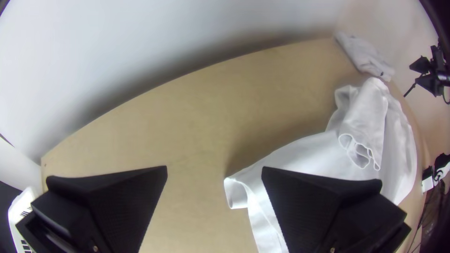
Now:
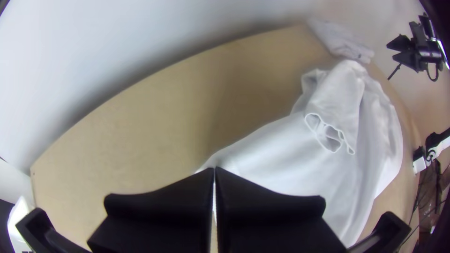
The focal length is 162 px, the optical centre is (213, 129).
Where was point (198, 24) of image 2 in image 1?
[228, 26]
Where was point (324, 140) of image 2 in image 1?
[354, 157]
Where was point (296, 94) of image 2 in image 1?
[330, 109]
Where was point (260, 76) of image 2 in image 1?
[296, 87]
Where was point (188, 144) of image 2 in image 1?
[222, 152]
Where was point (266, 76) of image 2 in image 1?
[300, 87]
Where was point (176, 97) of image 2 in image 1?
[210, 100]
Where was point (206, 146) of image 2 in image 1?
[242, 157]
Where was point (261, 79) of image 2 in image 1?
[297, 90]
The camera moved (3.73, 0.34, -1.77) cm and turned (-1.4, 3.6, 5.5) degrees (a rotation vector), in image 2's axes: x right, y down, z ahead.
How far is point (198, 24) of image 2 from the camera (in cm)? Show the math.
In image 1: (228, 26)
Lens distortion: too large to triangulate
Depth by eye: about 43.9 cm
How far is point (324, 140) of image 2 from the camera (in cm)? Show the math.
In image 1: (354, 157)
Lens distortion: too large to triangulate
Depth by eye: about 20.7 cm
